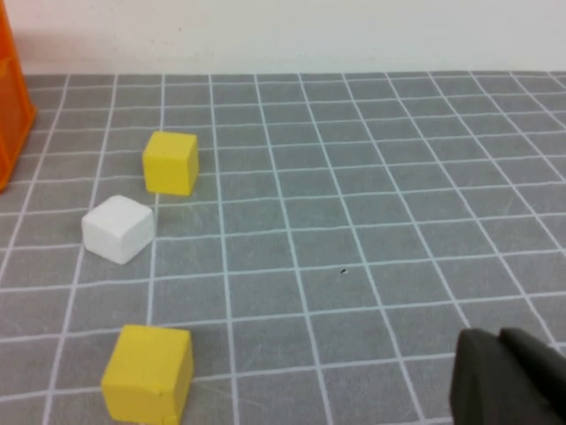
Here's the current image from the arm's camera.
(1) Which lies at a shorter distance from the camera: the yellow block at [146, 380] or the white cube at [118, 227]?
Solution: yellow block
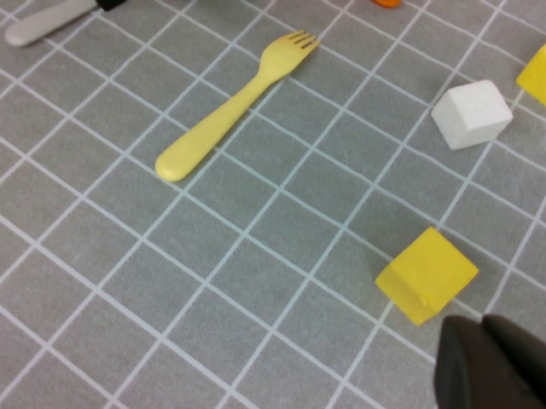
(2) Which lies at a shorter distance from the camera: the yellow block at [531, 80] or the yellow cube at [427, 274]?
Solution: yellow cube
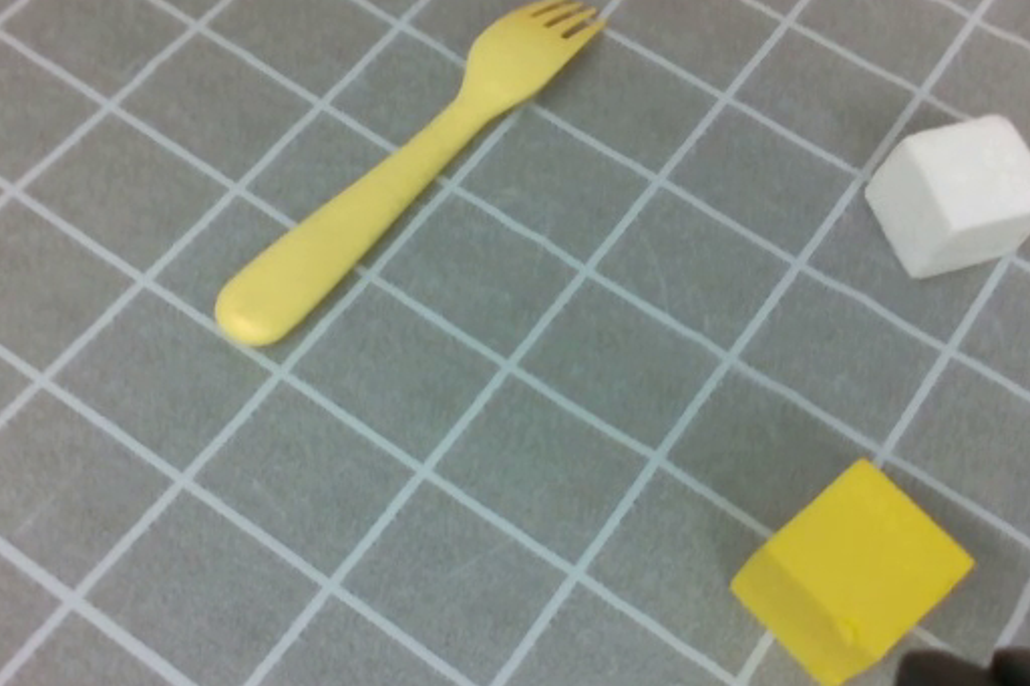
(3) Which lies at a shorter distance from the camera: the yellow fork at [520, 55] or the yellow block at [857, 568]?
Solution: yellow block
